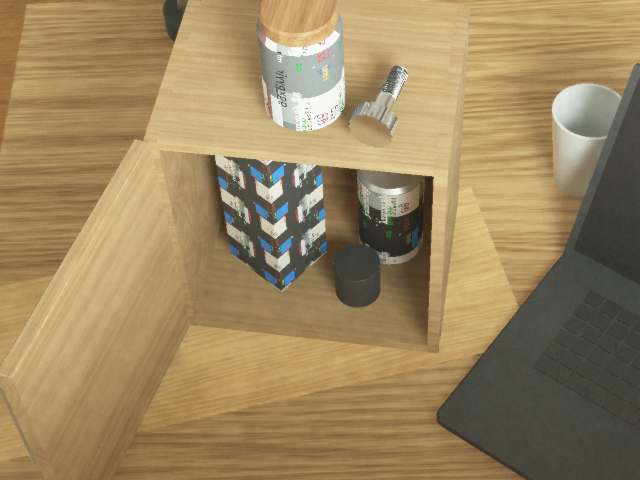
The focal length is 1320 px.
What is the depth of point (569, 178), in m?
1.394
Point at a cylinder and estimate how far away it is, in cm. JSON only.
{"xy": [357, 275], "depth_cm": 129.2}
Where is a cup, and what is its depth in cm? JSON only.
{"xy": [581, 119], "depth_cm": 140.3}
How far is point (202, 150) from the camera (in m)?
1.109
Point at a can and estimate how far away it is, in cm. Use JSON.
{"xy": [391, 214], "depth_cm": 128.3}
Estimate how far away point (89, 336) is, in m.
1.092
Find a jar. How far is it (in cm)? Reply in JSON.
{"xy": [301, 62], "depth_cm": 103.6}
